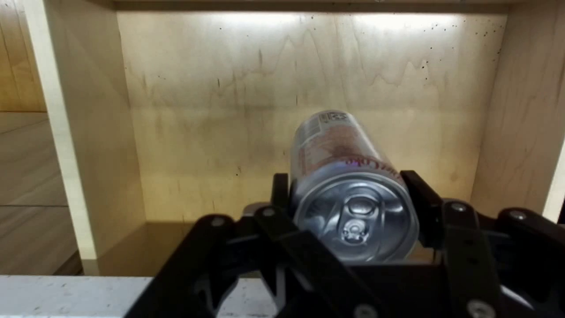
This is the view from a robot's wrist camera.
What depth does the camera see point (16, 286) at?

Around 21.2 cm.

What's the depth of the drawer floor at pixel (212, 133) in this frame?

The camera is 31.6 cm from the drawer floor at pixel (212, 133).

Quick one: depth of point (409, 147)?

Looks like 31.5 cm.

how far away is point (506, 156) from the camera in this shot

Approximately 27.7 cm.

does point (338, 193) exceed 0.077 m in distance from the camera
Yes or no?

Yes

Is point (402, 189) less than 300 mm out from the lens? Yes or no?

Yes

